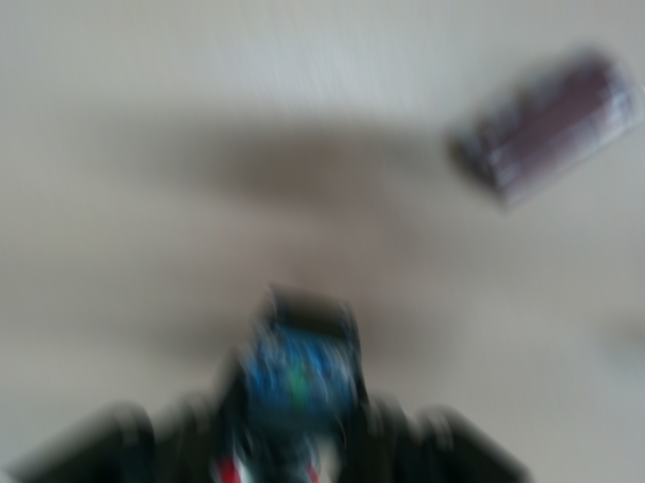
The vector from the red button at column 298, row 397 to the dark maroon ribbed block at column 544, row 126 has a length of 13 cm.
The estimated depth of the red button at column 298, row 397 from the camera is 13 cm.
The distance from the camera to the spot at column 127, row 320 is 19 cm.
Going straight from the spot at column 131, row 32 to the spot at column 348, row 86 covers 9 cm.
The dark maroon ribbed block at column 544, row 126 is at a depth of 13 cm.
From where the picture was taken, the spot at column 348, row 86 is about 15 cm away.
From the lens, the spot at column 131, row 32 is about 15 cm away.
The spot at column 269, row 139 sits 16 cm from the camera.
